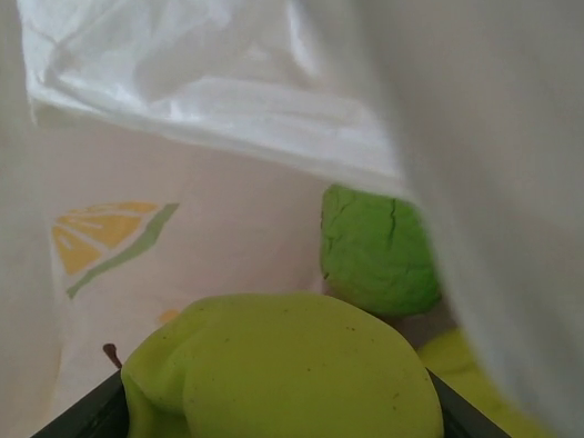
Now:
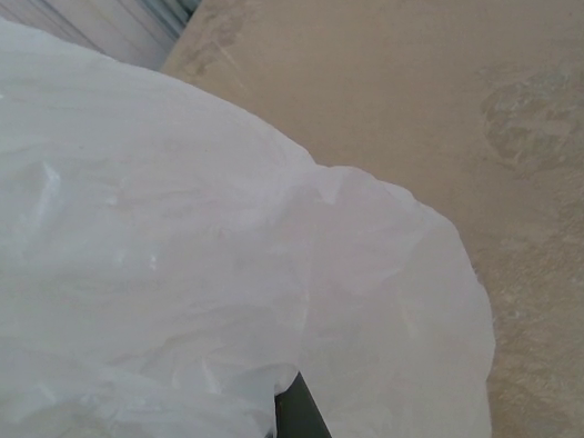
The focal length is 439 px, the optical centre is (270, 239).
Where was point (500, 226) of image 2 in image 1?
out of view
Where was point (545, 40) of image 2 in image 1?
out of view
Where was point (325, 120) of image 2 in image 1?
out of view
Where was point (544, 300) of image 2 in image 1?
out of view
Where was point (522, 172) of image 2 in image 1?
out of view
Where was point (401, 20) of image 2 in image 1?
out of view
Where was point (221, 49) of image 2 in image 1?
out of view
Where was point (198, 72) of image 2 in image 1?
out of view
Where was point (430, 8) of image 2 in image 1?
out of view
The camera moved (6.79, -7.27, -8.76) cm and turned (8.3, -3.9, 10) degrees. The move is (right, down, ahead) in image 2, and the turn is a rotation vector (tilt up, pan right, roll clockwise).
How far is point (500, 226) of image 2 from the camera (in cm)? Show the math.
Same point in image 1: out of view, so can't triangulate
Depth ≈ 29.3 cm
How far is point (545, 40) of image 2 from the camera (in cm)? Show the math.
Same point in image 1: out of view, so can't triangulate
Depth ≈ 32.7 cm
